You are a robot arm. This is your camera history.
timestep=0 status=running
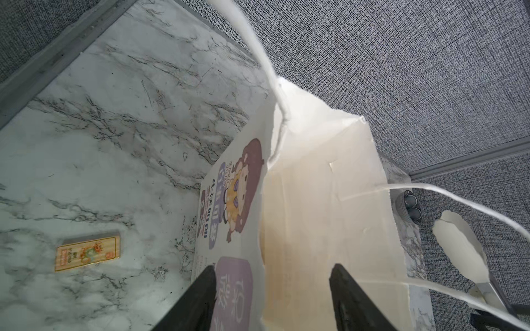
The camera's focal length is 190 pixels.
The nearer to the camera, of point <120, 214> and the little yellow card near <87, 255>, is the little yellow card near <87, 255>.
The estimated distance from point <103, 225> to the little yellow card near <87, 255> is 39 mm.
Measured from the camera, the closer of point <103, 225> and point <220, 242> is point <220, 242>.
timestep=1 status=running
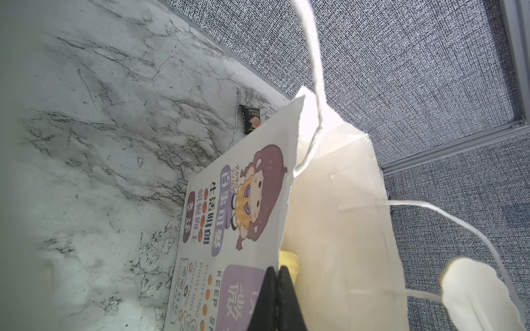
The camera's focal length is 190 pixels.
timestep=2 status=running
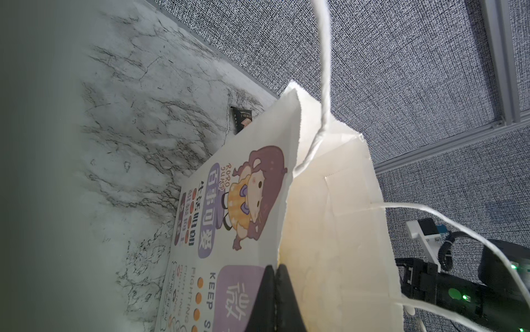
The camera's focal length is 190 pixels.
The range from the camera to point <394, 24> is 434 mm.
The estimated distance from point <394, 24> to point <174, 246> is 625 mm.
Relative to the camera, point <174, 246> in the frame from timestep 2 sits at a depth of 263 mm.
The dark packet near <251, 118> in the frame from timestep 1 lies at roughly 460 mm from the camera.
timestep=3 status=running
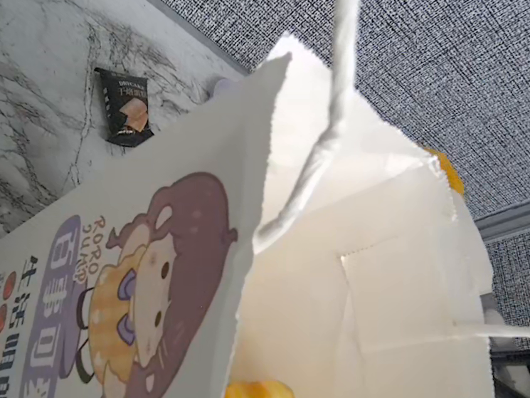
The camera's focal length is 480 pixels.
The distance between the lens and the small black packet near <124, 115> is 429 mm.
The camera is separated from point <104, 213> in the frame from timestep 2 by 245 mm.
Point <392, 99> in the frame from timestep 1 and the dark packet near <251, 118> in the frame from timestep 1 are 490 mm apart.
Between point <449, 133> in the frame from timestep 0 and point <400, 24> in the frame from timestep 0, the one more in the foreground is point <400, 24> in the frame from timestep 0.
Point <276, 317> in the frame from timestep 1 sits 68 mm from the camera.
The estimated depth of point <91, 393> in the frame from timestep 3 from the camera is 126 mm.
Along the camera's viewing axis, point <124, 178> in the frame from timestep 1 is 289 mm out.
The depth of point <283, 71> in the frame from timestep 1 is 570 mm.
